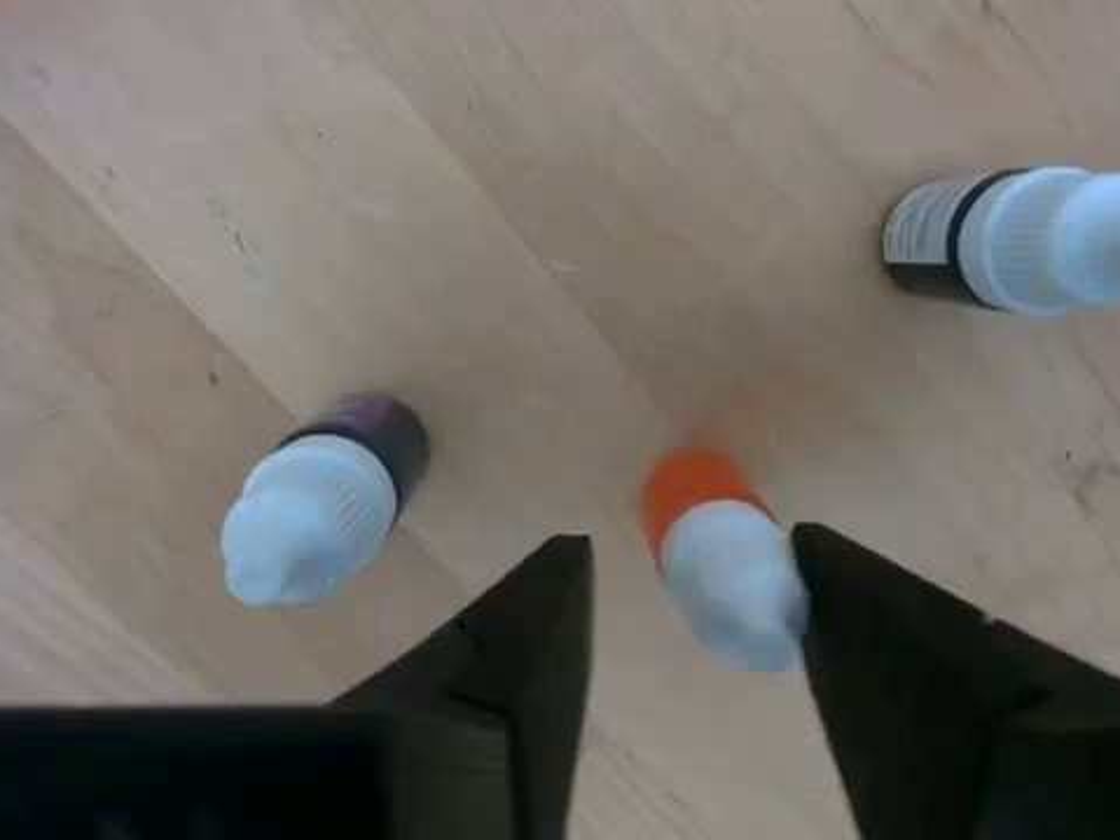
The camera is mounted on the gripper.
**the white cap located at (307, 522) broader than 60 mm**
No

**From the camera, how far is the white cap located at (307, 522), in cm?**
Depth: 9.1 cm.

